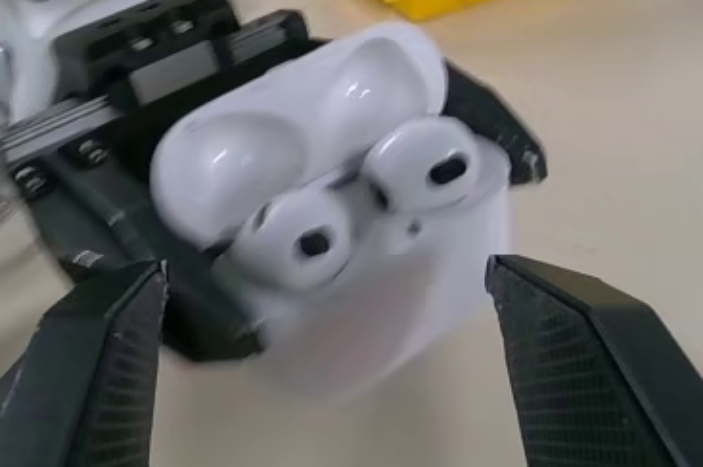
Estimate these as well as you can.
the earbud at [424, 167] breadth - 20 millimetres
